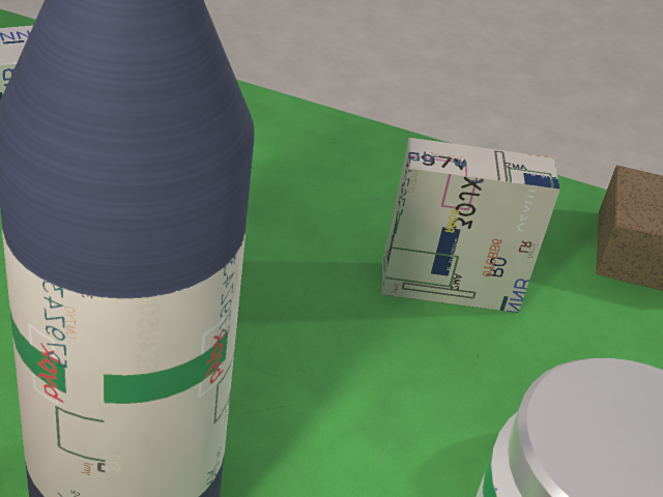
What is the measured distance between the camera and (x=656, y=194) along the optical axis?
1.895ft

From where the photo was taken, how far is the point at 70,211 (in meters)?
0.271

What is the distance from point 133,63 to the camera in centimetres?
25.8

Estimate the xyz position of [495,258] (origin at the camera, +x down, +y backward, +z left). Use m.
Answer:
(0.005, -0.514, -0.084)

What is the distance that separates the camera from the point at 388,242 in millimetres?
533

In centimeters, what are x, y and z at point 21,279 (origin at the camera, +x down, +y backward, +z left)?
(0.9, -30.0, 9.3)

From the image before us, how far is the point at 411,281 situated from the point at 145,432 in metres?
0.227

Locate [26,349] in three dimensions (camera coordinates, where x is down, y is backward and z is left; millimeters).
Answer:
(32, -320, 98)

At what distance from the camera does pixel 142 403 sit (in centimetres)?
32.0

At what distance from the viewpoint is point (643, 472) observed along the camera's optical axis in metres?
0.261

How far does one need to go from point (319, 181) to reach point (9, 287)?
1.027ft

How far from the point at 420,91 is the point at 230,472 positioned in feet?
5.489

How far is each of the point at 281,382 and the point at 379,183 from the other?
7.10 inches

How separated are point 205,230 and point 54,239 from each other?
0.042 metres

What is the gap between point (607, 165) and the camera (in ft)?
6.272

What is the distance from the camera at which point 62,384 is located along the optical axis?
31.7 centimetres

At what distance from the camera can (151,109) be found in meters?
0.263

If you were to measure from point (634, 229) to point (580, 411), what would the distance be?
0.295 m
